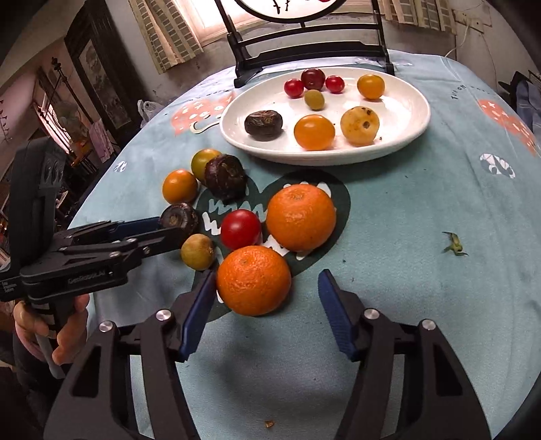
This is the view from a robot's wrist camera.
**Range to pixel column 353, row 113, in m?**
0.156 m

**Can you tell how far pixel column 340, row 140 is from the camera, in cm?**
18.6 cm

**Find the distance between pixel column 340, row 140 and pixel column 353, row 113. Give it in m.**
0.035 m

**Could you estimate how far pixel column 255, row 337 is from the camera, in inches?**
4.6 in

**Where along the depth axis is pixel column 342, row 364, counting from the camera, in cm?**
9.1 cm

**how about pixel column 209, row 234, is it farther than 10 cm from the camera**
yes

